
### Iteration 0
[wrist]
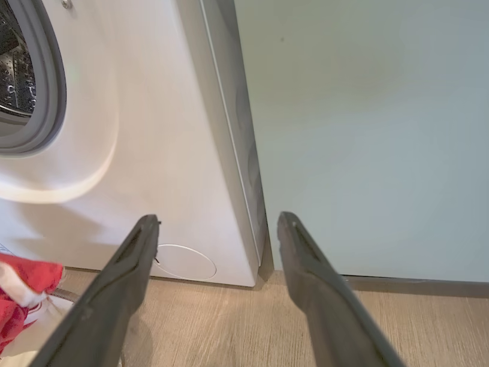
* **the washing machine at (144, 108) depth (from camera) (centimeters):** 26

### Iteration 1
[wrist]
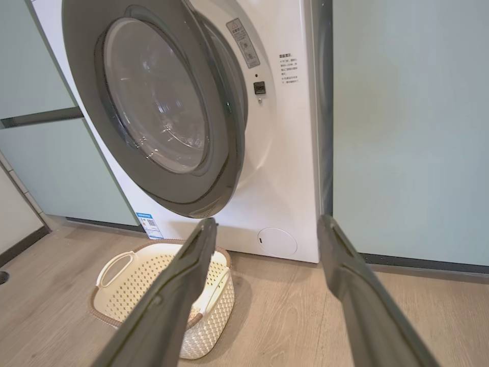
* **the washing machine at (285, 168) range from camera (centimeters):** 54
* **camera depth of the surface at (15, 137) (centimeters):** 90
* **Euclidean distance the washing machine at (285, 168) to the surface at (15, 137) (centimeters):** 98

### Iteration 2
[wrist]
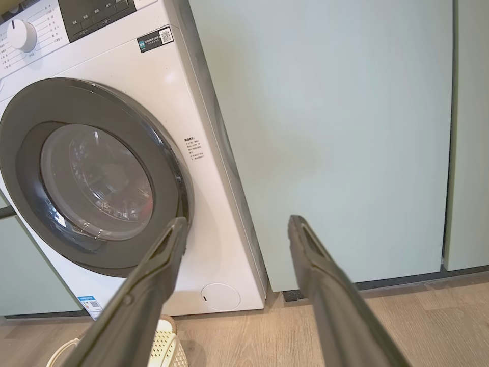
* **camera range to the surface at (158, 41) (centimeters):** 44
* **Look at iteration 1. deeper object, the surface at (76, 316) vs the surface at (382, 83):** surface at (76, 316)
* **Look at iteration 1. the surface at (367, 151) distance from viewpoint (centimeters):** 45
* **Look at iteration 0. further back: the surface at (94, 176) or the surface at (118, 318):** surface at (94, 176)
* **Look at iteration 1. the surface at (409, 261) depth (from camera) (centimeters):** 56
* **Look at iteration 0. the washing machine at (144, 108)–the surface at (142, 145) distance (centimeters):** 5
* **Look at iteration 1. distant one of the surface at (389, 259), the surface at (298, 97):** surface at (389, 259)
